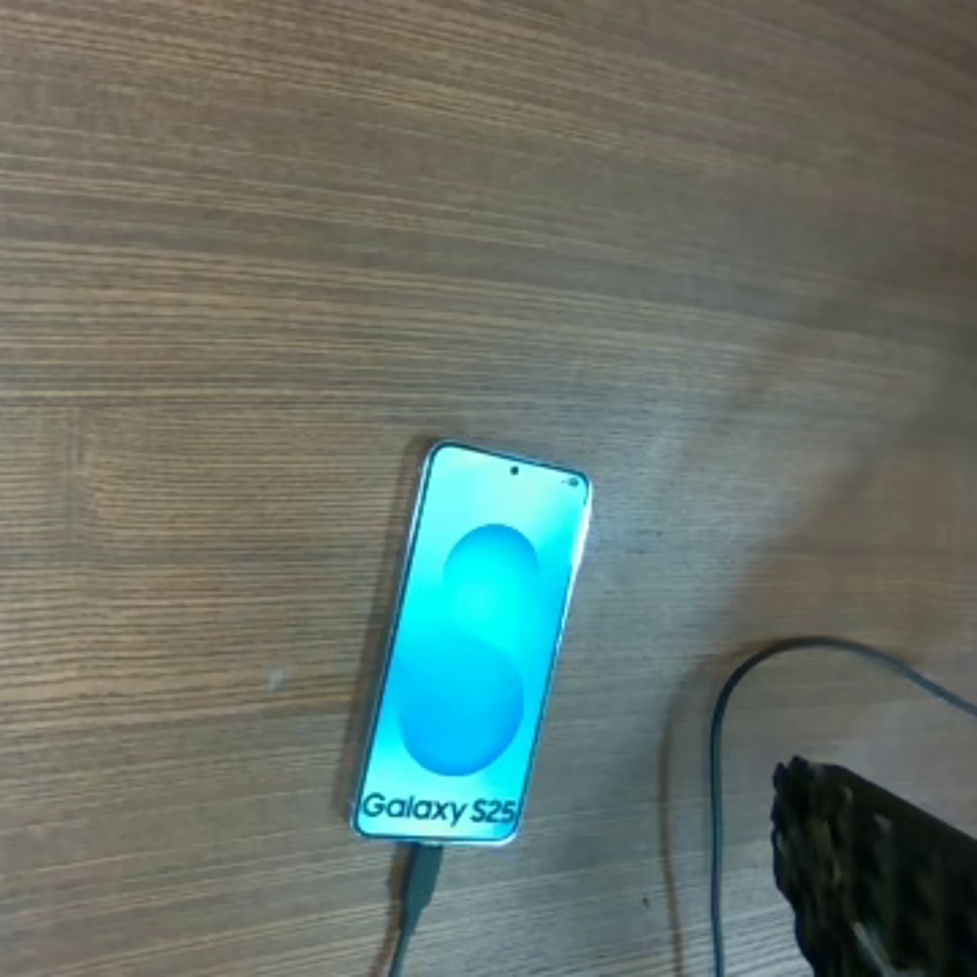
The object referred to as the blue-screened smartphone is roughly 145 millimetres long.
The distance from the camera to the blue-screened smartphone comes out to 324 millimetres.
